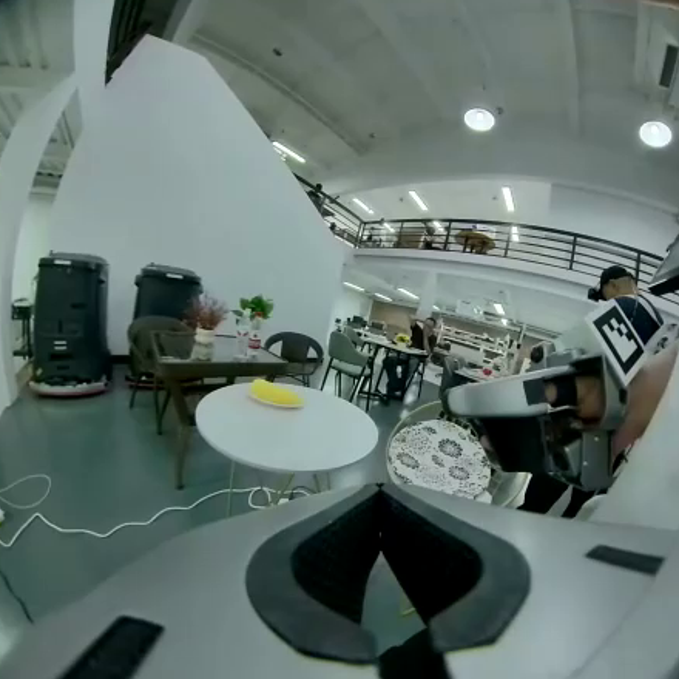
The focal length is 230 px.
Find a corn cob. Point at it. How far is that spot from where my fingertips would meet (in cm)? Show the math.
Where the fingertips would meet: pixel (391, 477), depth: about 11.0 cm
Corn cob: pixel (277, 394), depth: about 67.6 cm
Ahead = object depth - fingertip depth = 67.6 - 11.0 = 56.6 cm
Right of the fingertips: about -30.8 cm
Down from the fingertips: about 1.8 cm
Straight-line distance = sqrt(ahead^2 + right^2 + down^2) = sqrt(56.6^2 + (-30.8)^2 + 1.8^2) = 64.5 cm
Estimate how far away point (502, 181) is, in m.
3.54
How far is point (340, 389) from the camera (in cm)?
293.0
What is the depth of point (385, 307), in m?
5.58
